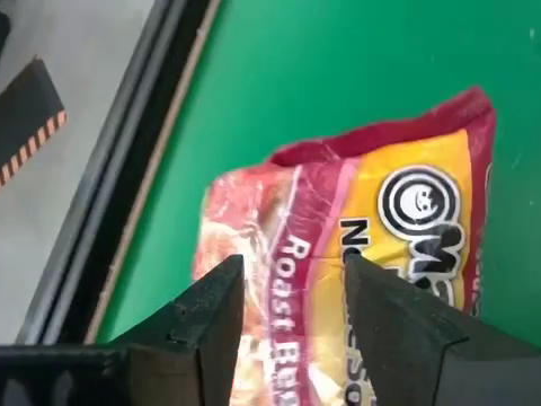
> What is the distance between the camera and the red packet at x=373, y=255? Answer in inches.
4.1 inches
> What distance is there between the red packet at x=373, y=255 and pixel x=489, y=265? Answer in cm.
5.5 centimeters
